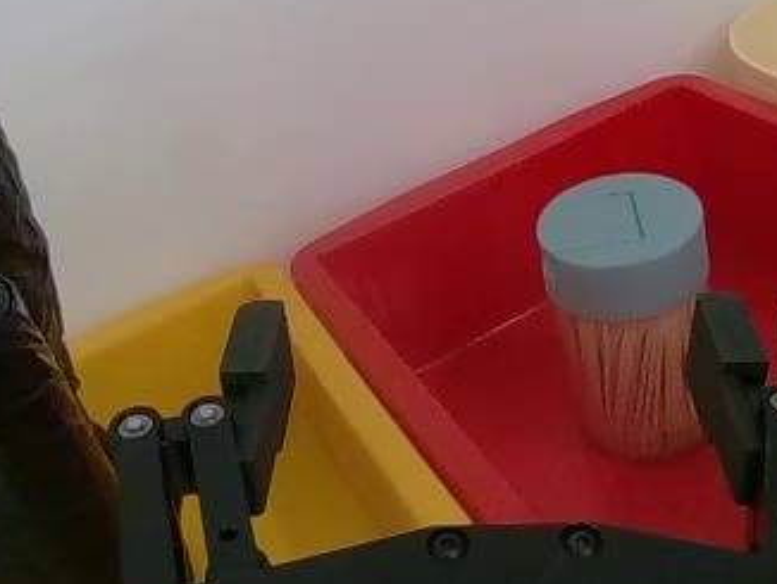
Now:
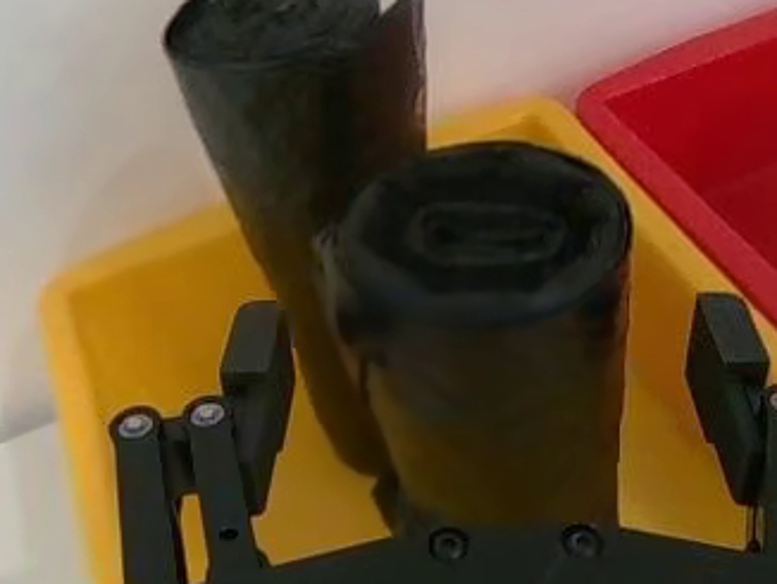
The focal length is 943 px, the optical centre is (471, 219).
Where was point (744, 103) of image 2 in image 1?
[483, 245]
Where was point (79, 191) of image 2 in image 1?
out of view
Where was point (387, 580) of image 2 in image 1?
on the gripper
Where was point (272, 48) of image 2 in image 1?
out of view
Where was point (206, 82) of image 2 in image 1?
out of view
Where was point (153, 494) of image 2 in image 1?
on the gripper
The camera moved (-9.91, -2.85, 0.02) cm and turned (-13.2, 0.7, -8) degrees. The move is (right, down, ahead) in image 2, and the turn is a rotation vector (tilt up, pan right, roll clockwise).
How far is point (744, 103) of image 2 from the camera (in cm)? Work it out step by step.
In image 1: (483, 245)
Lens distortion: small
With the camera's turn undone = (483, 245) rotated by (13.2, -0.7, 8) degrees = (483, 26)
Parallax in x = 483 − 744 = -261 px
Pixels from centre = 483 − 471 = 12 px
Depth = (focal length × move right − pixels from centre × move ahead) / parallax = (943 × (-9.91) − 12 × 0.02) / (-261) = (-9345.13 − 0.24) / (-261) = -9345.37 / (-261) = 35.8 cm
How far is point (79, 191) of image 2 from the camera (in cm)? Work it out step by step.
In image 1: out of view, so can't triangulate
Depth ≈ 28.9 cm
